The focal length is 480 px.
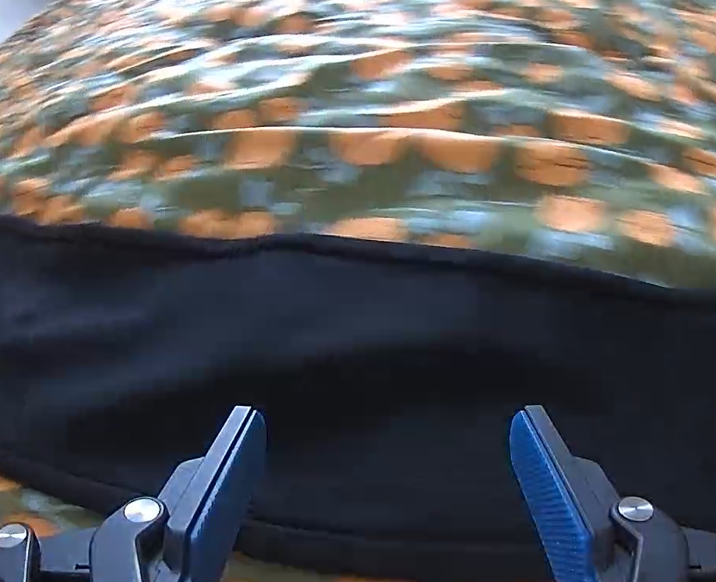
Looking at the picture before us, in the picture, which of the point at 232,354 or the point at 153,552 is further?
the point at 232,354

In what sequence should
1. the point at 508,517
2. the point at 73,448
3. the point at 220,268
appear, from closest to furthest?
the point at 508,517
the point at 73,448
the point at 220,268

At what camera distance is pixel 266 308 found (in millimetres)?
242

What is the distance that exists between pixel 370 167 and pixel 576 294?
147mm

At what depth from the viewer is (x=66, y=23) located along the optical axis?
767 mm

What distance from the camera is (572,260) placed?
226 millimetres

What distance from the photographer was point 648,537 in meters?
0.06

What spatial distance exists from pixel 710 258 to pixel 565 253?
0.285ft

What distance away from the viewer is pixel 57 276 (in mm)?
284

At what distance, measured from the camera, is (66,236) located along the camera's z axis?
0.31 meters

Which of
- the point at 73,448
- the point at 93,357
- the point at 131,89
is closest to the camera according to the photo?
the point at 73,448

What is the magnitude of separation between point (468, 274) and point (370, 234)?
62mm

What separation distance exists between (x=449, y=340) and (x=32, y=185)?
39.0cm

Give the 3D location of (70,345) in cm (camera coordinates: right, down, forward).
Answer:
(-16.5, 3.1, 23.8)

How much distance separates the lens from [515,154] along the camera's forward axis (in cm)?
27.6

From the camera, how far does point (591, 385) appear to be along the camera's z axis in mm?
188

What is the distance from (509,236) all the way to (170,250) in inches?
7.90

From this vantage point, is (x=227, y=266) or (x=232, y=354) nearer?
(x=232, y=354)

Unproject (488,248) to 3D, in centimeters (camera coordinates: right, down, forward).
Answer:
(6.7, -2.2, 24.0)

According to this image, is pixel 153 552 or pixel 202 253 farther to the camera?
pixel 202 253

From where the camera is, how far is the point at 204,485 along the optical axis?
3.24 inches

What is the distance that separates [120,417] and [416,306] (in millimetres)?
152

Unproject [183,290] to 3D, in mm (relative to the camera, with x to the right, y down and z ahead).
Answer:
(-98, 0, 258)
